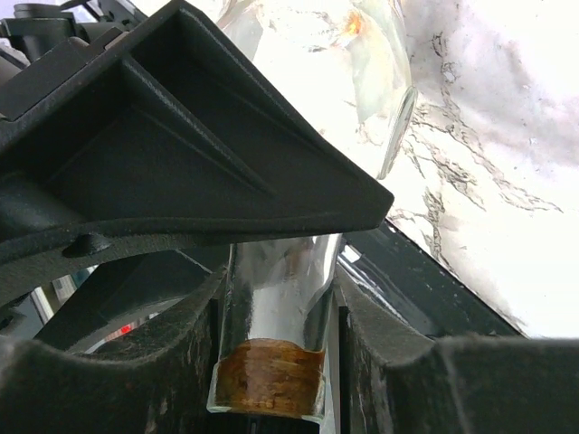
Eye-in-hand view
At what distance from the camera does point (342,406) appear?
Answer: approx. 9.1 centimetres
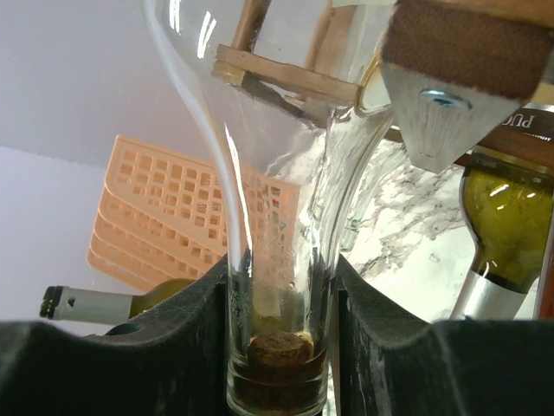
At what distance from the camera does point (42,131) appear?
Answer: approx. 71.7 centimetres
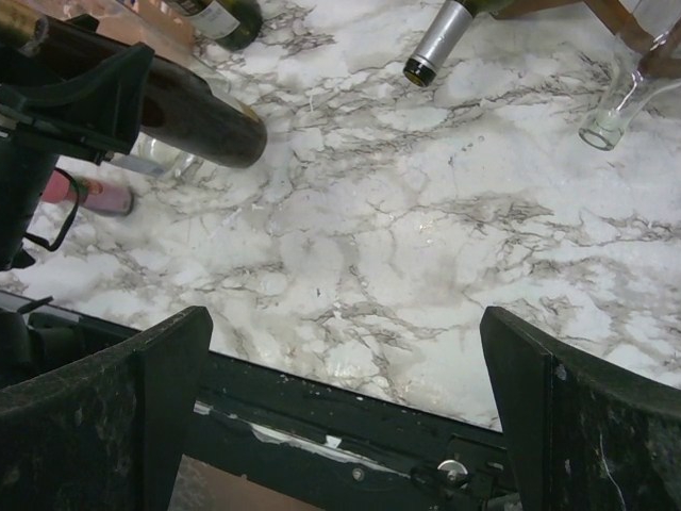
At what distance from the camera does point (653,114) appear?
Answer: approx. 39.0 centimetres
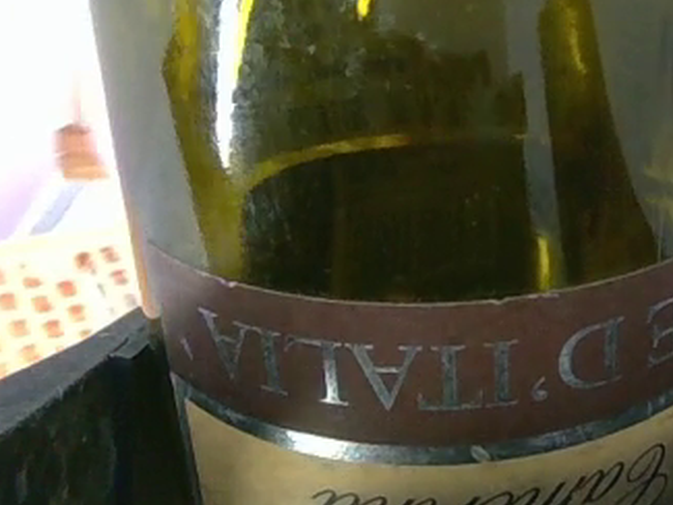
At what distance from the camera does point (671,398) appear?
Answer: approx. 8.6 centimetres
